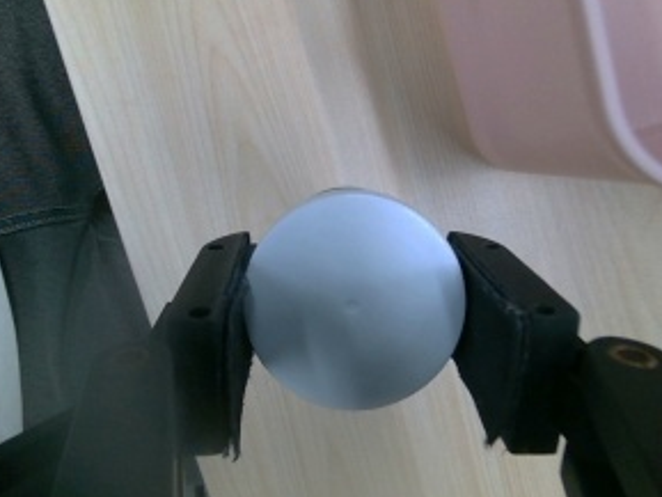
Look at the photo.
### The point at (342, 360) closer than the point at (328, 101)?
yes

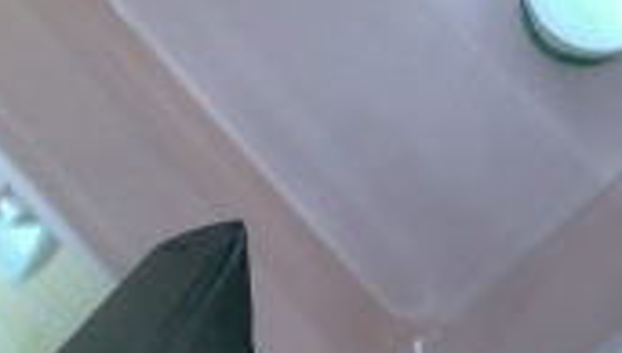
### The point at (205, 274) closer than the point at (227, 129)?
yes

